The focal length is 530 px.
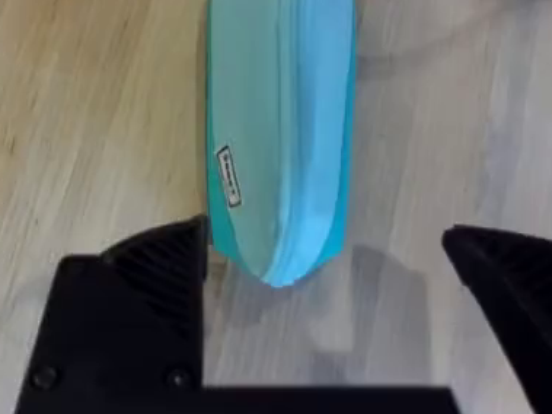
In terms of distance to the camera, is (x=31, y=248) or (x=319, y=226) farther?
(x=31, y=248)

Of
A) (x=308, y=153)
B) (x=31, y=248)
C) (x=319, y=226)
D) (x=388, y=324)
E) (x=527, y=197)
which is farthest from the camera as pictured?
(x=527, y=197)

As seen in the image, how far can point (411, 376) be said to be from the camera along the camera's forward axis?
1.058ft

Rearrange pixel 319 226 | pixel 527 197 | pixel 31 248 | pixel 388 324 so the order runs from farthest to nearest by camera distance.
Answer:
pixel 527 197 > pixel 388 324 > pixel 31 248 > pixel 319 226

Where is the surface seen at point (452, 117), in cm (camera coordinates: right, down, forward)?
(11.2, -5.8, 35.8)

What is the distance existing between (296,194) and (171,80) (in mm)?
134

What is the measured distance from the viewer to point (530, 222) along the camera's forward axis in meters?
0.352

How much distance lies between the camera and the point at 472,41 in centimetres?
37.1

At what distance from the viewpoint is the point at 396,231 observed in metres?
0.338

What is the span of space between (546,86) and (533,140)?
39mm

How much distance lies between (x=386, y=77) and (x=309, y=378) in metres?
0.196

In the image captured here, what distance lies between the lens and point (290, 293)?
321mm

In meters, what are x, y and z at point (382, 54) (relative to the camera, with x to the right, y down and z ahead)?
(0.069, -0.100, 0.360)

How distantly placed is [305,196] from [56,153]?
0.532ft

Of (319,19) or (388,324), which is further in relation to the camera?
(388,324)

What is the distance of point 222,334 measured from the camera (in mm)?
310

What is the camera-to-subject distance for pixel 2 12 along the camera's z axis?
0.327 m

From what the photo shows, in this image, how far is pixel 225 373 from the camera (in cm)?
30.6

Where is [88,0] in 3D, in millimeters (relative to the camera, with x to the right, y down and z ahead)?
(-124, -136, 337)

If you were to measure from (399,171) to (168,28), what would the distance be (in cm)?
17.5

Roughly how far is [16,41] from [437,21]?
0.278 meters

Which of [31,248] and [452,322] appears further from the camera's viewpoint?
[452,322]

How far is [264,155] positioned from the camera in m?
0.243
